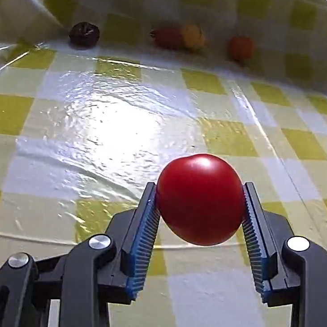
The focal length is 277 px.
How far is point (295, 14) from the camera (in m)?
0.496
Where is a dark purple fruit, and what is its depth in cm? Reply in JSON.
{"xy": [84, 35], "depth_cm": 34.0}
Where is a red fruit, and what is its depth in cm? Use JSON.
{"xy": [166, 37], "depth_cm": 40.8}
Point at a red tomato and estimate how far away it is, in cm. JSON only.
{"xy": [199, 198], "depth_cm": 10.0}
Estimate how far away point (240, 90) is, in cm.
38.5
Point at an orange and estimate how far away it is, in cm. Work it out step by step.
Position in the image: (241, 49)
Opposite edges: (236, 62), (243, 35)
Apparent size = √((243 − 236)² + (62 − 35)²) = 28 px
Real size ≈ 4.9 cm
Depth = focal length × real size ÷ apparent size = 277 × 4.9 ÷ 28 = 48.5 cm
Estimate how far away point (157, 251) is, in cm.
16.4
